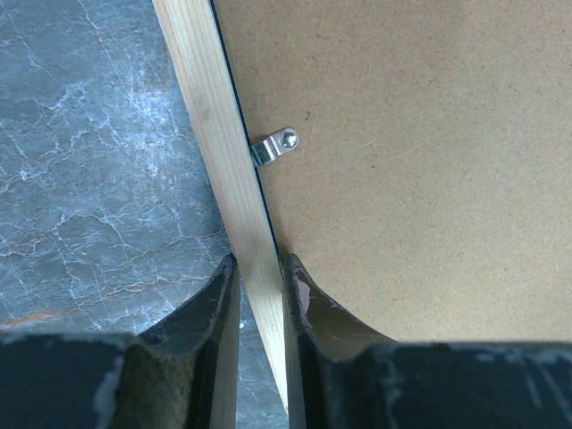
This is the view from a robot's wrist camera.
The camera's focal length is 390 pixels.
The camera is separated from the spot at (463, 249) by 0.165 meters.
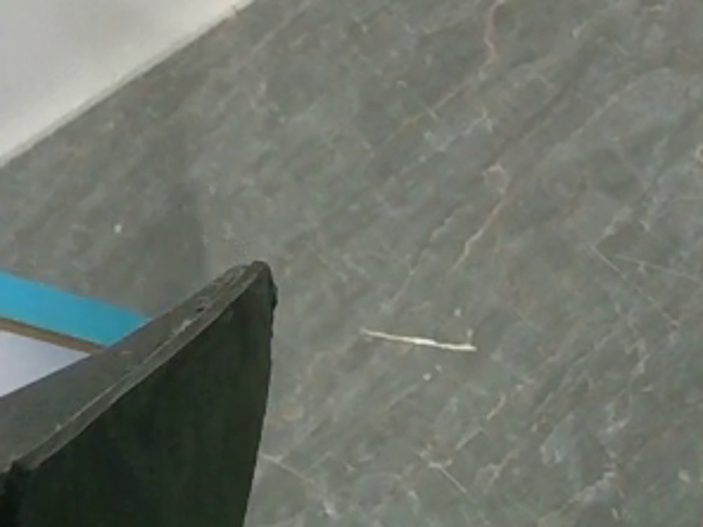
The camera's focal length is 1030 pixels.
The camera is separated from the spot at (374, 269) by 0.554 meters.
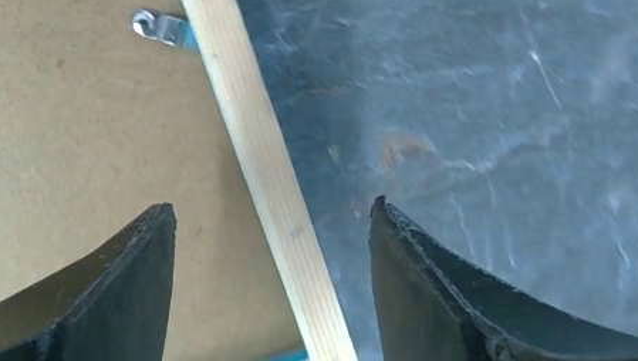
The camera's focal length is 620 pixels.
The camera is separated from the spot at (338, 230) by 0.206 meters.
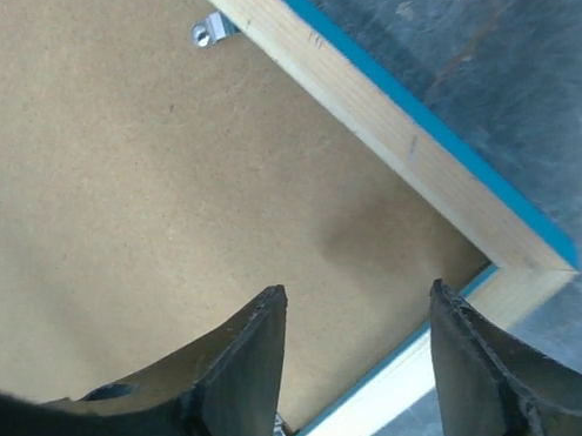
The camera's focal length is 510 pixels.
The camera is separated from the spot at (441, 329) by 0.122 meters.
